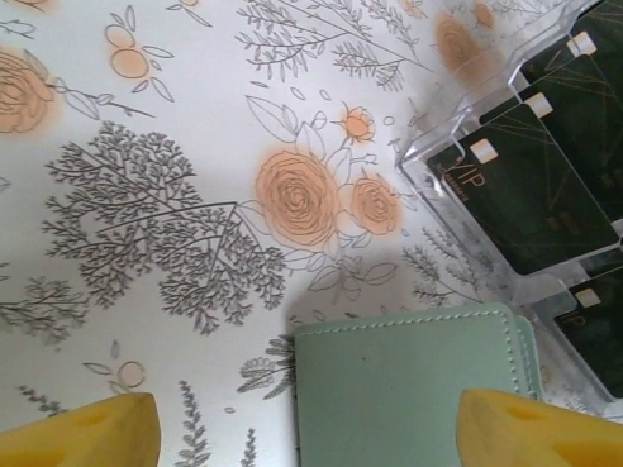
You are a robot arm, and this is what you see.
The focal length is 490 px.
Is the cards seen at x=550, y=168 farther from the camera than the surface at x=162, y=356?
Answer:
yes
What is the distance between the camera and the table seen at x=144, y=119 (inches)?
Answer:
6.5 inches
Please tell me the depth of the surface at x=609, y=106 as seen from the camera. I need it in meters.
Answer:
0.222 meters
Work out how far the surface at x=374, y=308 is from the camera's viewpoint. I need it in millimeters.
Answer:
204 millimeters
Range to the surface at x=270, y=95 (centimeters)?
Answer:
20.1 centimeters
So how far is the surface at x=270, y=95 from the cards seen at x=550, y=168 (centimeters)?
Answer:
13.2 centimeters
